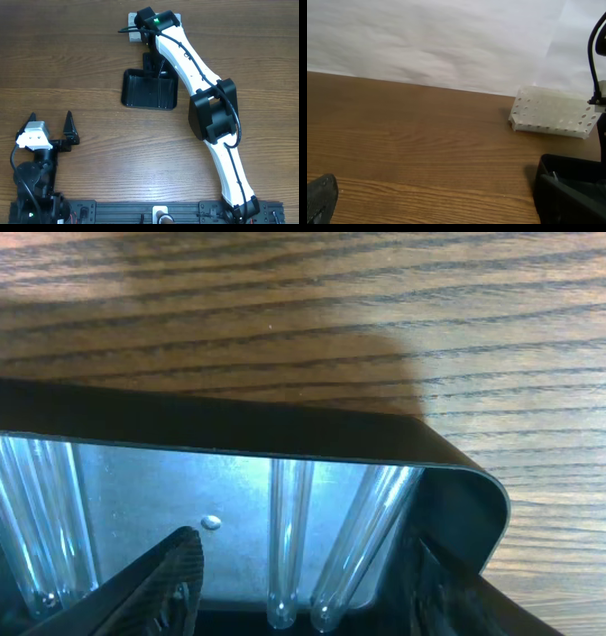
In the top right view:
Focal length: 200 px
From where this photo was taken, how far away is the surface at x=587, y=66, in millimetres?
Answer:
631
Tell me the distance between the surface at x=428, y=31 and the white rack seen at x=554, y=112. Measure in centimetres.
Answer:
38
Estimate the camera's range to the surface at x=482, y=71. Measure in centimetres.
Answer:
62
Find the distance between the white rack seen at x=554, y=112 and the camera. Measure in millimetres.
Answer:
480
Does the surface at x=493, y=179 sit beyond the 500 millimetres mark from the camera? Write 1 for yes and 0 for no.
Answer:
0
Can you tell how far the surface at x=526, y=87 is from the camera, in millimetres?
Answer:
481
